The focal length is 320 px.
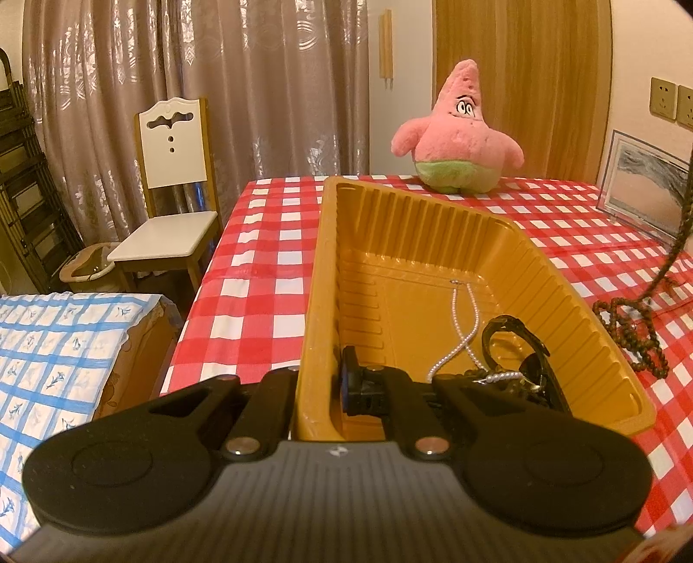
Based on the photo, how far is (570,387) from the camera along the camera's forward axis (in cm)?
17.5

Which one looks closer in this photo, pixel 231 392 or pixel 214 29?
pixel 231 392

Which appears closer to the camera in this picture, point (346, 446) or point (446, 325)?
point (346, 446)

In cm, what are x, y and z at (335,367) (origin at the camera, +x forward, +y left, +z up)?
(11.5, 0.1, -3.4)

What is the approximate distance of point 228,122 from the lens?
1.247 metres

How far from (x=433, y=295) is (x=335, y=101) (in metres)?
1.213

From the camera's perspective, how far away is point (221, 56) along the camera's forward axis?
3.556 ft

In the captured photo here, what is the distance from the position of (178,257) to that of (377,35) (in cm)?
103.4

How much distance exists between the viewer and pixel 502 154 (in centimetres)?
47.5

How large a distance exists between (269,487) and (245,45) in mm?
1464

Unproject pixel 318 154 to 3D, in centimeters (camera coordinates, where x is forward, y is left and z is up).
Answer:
(135.8, 8.8, 53.0)

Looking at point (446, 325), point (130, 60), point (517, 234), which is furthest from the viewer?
point (130, 60)

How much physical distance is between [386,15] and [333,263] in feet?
2.962

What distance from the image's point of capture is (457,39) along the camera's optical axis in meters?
0.451

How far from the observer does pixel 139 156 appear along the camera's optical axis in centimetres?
119.3

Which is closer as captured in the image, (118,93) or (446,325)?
(446,325)

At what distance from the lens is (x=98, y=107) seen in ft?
3.499

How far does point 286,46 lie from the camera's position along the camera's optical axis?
1.102 metres

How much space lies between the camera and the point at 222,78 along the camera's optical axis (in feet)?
3.734

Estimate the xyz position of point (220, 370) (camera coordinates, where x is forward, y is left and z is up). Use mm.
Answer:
(224, 89, -72)

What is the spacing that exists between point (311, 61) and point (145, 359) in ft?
4.056

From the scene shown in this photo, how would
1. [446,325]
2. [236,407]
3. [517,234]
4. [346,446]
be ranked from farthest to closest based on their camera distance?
[517,234] → [446,325] → [236,407] → [346,446]

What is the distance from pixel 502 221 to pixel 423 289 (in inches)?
4.60
